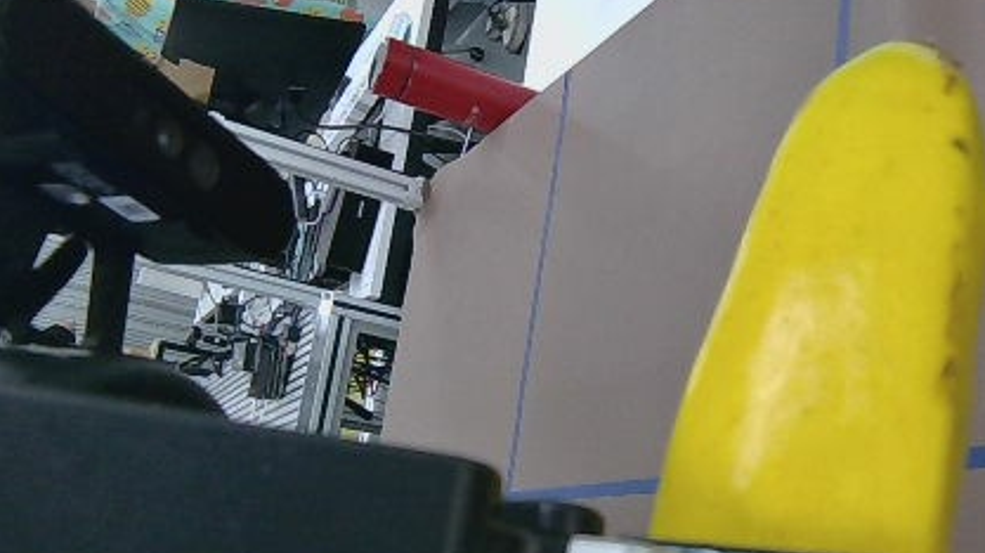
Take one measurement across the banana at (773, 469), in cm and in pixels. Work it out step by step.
Physical size ≈ 4.1 cm
Opposite edges: (670, 453), (954, 498)
Apparent size = √((954 - 670)² + (498 - 453)²) = 288 px
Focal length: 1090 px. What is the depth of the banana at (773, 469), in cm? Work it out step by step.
Depth = focal length · physical size / apparent size = 1090 · 4.1 / 288 = 15.5 cm
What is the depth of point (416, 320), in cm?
125.0
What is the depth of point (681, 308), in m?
0.74
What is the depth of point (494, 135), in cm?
116.3
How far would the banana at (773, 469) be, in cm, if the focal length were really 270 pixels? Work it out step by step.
Depth = focal length · physical size / apparent size = 270 · 4.1 / 288 = 3.8 cm
